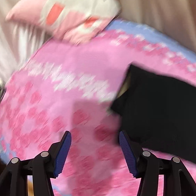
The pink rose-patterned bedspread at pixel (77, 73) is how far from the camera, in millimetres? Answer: 280
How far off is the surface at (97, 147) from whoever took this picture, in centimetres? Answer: 18.6
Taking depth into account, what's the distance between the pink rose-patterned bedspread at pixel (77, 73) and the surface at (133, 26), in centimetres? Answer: 38.4
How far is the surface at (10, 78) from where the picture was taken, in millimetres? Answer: 307
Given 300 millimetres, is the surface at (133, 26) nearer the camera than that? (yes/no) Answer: no
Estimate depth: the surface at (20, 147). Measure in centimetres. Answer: 18.2
